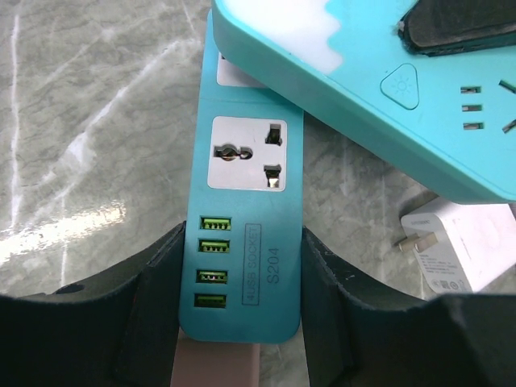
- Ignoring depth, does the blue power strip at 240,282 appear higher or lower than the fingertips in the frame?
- The blue power strip at 240,282 is lower in the frame.
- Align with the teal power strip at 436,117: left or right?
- Looks like right.
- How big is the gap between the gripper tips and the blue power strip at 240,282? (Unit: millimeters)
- My estimate: 30 millimeters.
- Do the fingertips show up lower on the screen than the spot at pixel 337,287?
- No.
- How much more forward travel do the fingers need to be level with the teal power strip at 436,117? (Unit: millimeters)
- 8 millimeters or so.
